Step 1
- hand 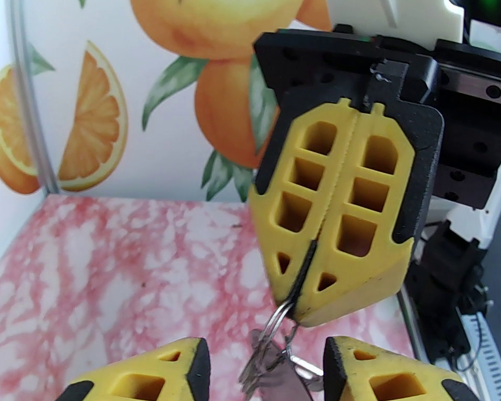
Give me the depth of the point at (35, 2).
about 51.4 cm
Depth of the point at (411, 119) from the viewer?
about 9.0 cm
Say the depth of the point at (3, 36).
about 50.8 cm
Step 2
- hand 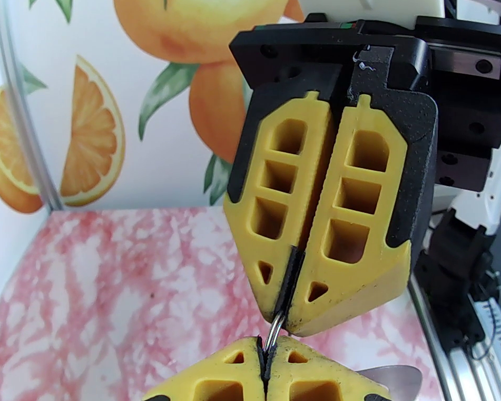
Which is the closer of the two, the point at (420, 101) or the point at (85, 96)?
the point at (420, 101)
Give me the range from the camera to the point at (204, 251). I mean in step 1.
about 58.9 cm
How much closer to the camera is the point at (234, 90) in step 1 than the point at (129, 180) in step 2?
10.4 cm
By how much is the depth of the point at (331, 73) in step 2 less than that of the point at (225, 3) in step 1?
43.2 cm
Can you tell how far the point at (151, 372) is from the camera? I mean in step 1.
about 7.2 cm
